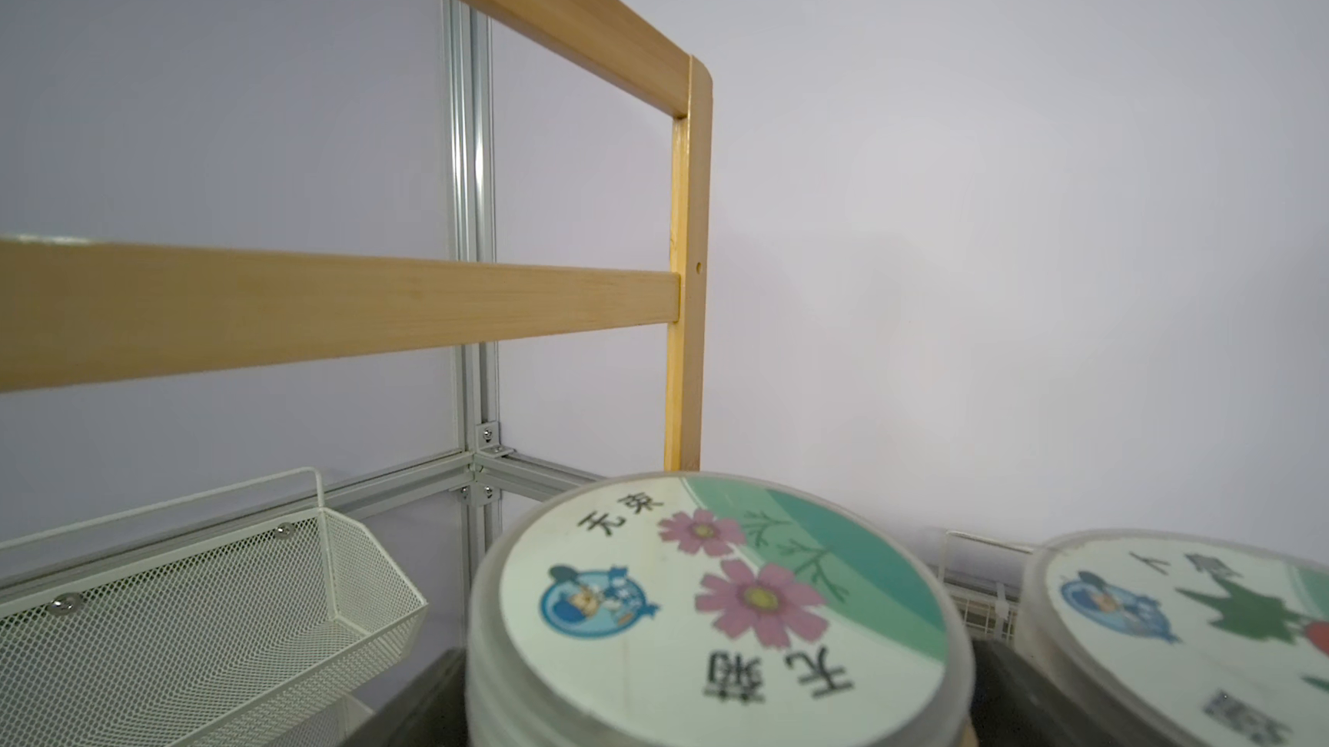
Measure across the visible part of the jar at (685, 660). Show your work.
Real size ≈ 7.3 cm
Endpoints: (468, 660), (971, 660)
Size in the image = 971 − 468 = 503 px
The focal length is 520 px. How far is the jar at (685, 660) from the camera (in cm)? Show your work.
Depth = focal length × real size / size in the image = 520 × 7.3 / 503 = 7.5 cm
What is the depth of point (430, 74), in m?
0.514
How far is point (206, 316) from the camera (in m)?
0.087
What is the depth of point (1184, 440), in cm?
31.1
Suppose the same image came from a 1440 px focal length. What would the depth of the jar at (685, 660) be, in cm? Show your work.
Depth = focal length × real size / size in the image = 1440 × 7.3 / 503 = 20.9 cm
